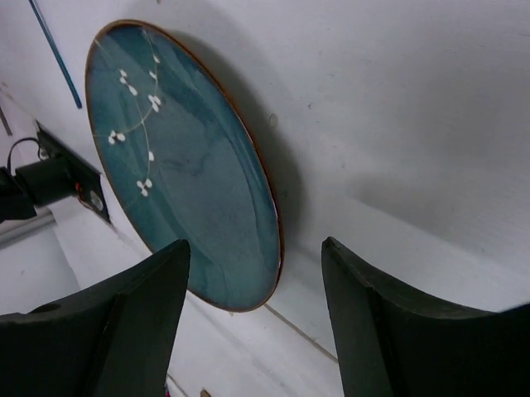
how much further does the gripper need to advance to be level with the spoon handle @ (57, 54)
(in cm) No need to be exact.
Answer: 26cm
sideways move needed to align with the spoon handle @ (57, 54), in cm? No need to be exact.
Answer: left by 21cm
